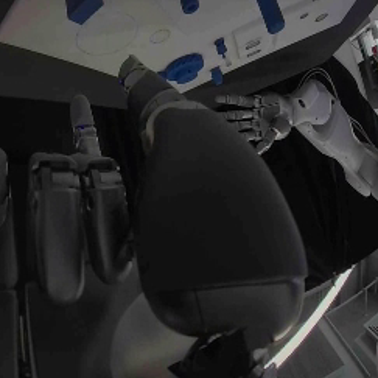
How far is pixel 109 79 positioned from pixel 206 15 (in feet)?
0.537

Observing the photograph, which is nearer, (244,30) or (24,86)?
(24,86)

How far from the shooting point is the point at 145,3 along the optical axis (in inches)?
5.51

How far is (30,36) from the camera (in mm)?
114

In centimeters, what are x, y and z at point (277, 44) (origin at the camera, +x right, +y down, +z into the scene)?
(17.3, -19.6, 33.3)

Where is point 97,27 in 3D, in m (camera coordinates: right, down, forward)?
(-0.076, -0.112, 0.144)

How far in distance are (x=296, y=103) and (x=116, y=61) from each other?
41.4cm

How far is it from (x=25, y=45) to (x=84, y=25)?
5.7cm

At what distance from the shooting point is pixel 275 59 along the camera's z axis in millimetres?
445

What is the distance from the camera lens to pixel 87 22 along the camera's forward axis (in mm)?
132

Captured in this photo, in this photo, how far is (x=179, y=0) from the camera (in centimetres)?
13.4

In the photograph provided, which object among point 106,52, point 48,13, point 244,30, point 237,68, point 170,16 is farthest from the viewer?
point 237,68

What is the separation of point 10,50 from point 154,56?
173mm

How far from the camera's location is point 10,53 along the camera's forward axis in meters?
0.124

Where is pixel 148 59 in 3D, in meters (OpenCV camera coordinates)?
(-0.048, -0.132, 0.242)

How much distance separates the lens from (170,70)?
28.0 centimetres

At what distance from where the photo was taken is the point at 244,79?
0.552 metres

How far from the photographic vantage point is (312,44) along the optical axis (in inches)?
16.10

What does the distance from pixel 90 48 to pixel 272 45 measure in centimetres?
31.5

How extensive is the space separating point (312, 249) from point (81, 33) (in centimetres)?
145.2

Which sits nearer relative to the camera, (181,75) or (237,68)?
(181,75)

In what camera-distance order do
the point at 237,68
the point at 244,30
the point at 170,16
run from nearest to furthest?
the point at 170,16 → the point at 244,30 → the point at 237,68

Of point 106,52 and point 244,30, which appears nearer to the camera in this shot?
point 106,52
